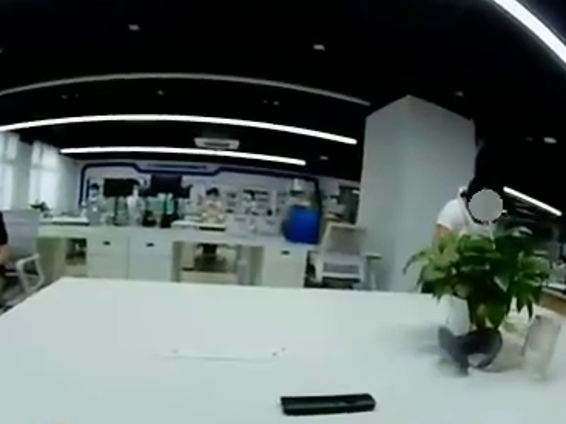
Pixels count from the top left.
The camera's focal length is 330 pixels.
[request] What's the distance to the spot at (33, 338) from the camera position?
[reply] around 0.48 m
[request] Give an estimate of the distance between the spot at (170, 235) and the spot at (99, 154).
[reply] around 2.82 m
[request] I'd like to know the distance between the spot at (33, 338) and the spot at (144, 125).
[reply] around 4.37 m
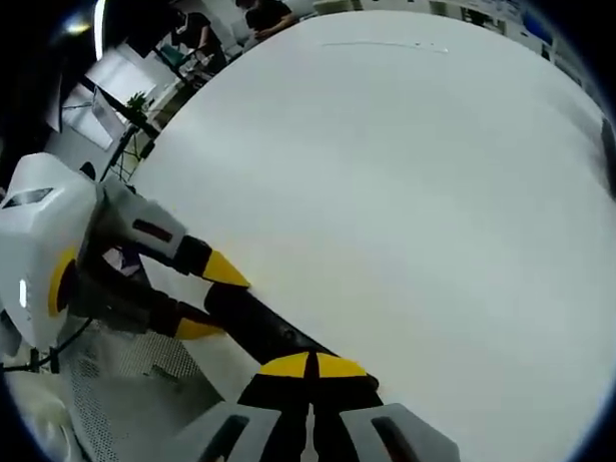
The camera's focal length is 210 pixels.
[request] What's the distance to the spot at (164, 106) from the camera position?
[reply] around 1.38 m
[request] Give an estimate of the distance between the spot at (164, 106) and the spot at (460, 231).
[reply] around 2.25 m
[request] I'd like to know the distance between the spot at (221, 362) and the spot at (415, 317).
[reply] around 0.16 m
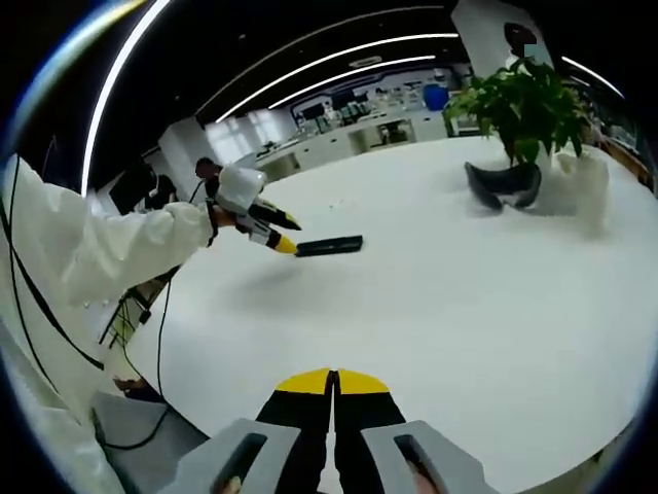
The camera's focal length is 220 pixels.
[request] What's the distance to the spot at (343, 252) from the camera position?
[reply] around 0.41 m
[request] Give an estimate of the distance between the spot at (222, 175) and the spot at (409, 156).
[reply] around 0.69 m
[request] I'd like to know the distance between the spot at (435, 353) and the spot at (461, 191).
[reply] around 0.39 m
